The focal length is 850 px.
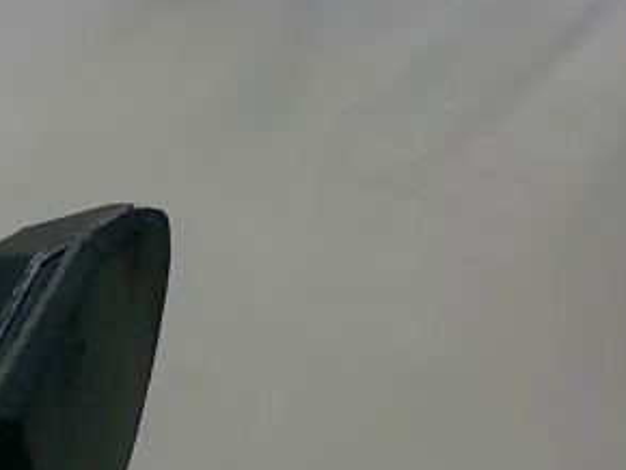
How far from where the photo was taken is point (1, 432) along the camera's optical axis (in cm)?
6.1

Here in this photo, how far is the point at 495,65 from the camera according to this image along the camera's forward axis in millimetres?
327

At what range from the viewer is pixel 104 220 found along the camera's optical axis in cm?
8.6

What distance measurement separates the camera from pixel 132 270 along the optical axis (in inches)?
3.44

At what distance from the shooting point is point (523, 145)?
0.992 ft

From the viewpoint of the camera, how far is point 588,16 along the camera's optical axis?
0.38 metres

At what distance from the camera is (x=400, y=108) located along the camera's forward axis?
29.0 centimetres

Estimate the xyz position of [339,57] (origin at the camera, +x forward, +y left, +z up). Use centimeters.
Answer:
(29.6, -1.0, 6.2)

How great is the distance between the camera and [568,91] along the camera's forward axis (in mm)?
333

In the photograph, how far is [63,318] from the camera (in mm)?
69
